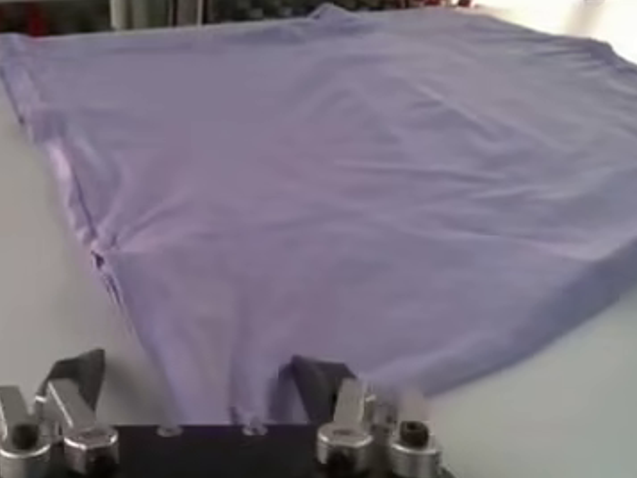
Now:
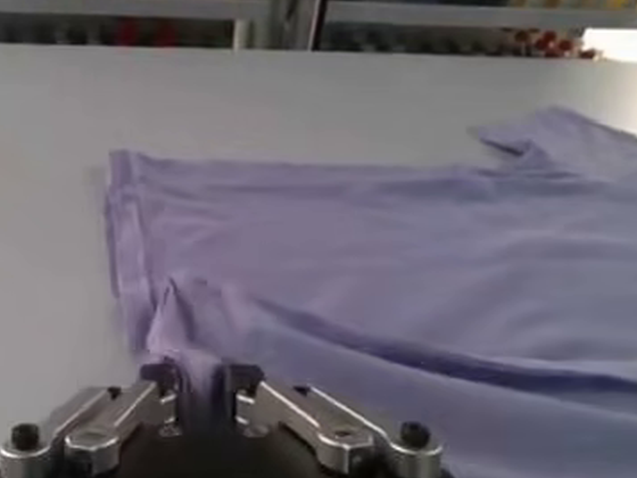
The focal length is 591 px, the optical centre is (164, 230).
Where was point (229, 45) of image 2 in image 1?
[108, 27]
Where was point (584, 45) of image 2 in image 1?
out of view
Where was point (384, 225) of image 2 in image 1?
[384, 253]
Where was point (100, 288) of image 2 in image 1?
hidden
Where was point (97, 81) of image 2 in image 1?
out of view
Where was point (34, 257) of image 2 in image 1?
out of view
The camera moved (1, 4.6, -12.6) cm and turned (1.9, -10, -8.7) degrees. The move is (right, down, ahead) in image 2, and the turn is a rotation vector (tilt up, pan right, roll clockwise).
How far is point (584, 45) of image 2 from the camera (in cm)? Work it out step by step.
Match in image 1: out of view, so can't triangulate
Depth by eye ≈ 153.3 cm
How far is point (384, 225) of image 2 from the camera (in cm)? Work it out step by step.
Match in image 1: (384, 253)
Lens distortion: small
Without the rotation = (384, 253) rotated by (-1.9, 10, 8.7) degrees = (503, 320)
Shift in x = 503 − 384 = 119 px
Pixels from centre = 503 − 164 = 339 px
Depth = (focal length × move right − pixels from centre × move ahead) ÷ shift = (591 × 1 − 339 × (-12.6)) ÷ 119 = (591 − (-4271.4)) ÷ 119 = 4862.4 ÷ 119 = 40.9 cm
